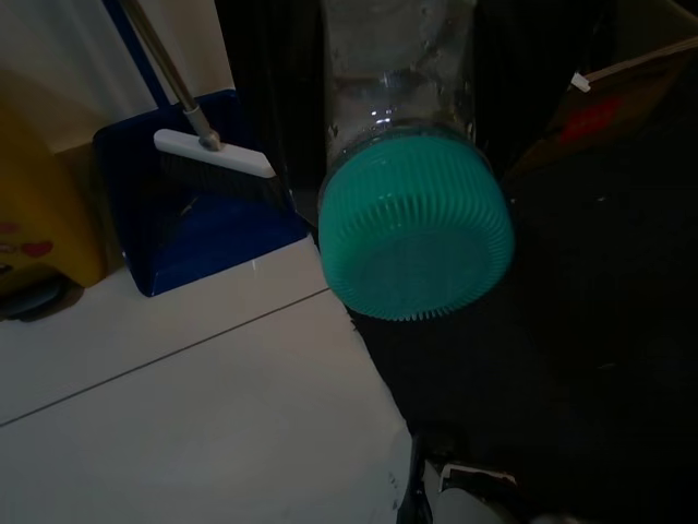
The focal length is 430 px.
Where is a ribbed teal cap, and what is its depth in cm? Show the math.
Location: (418, 237)
Edges: (319, 242), (508, 211)
Apparent size = sqrt((508 - 319)**2 + (242 - 211)**2) = 192 px
Physical size ~ 2.9 cm
Distance from the camera = focal length * physical size / apparent size = 430 * 2.9 / 192 = 6.5 cm
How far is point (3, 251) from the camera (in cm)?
51.6
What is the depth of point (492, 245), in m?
0.064
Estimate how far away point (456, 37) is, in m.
0.068
